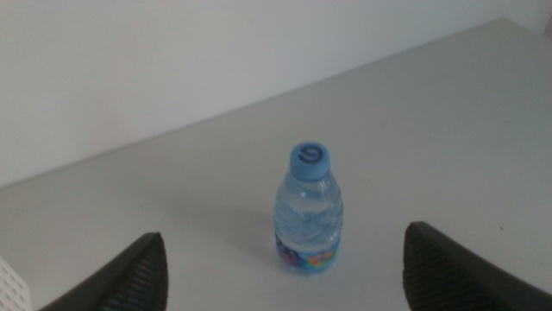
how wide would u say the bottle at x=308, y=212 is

0.063 metres

